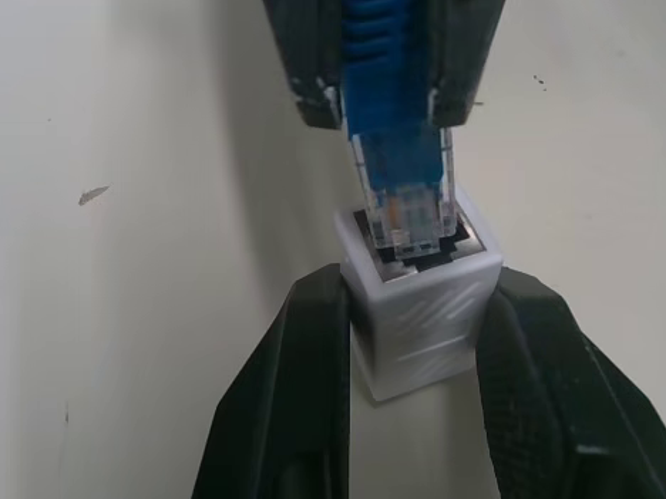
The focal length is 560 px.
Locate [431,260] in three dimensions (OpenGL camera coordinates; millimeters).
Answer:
(14, -2, -79)

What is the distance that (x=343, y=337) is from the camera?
74mm

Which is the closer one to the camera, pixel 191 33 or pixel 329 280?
pixel 329 280

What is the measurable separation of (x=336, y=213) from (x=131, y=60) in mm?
80

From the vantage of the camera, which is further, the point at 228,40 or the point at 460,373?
the point at 228,40

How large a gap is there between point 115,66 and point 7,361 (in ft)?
0.230

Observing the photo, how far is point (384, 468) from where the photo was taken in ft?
0.311

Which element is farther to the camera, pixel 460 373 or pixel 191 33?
pixel 191 33

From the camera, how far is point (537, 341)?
7.0cm

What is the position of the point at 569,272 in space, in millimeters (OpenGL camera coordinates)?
(46, -4, -107)

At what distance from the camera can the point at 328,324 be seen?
0.076 meters

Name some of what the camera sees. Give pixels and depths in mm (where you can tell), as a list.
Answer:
- white coupler (420,300): 80 mm
- blue cable (379,13)

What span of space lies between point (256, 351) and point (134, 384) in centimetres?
4.3

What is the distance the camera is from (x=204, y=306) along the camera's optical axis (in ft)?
0.361

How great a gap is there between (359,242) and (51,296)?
0.220 feet

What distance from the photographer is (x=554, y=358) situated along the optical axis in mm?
67

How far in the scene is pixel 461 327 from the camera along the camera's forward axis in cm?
8.8

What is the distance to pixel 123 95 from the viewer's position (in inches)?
5.13
